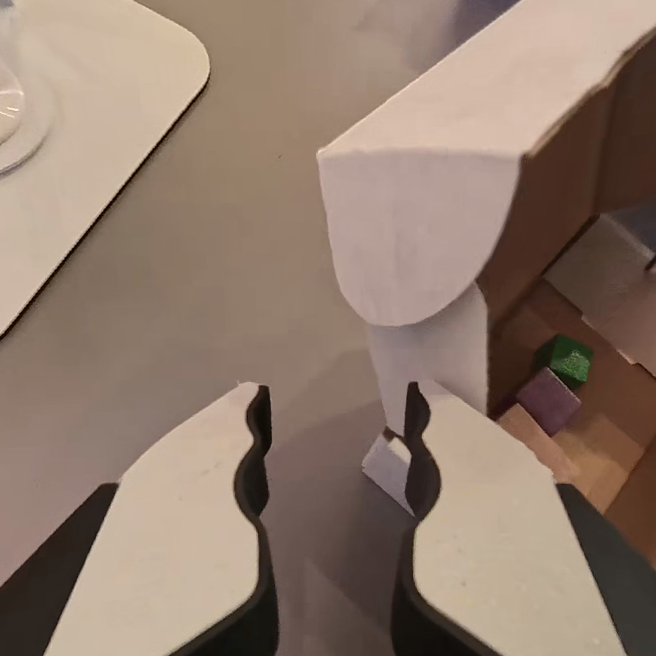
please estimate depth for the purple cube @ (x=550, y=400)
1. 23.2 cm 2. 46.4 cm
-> 1. 23.2 cm
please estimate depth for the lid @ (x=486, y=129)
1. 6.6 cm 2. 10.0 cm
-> 2. 10.0 cm
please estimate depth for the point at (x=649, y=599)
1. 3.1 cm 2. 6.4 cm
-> 2. 6.4 cm
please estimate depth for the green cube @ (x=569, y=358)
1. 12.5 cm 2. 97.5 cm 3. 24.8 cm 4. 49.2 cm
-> 3. 24.8 cm
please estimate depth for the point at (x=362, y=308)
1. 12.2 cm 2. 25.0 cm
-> 1. 12.2 cm
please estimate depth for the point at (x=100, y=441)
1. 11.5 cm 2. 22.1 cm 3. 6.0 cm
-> 2. 22.1 cm
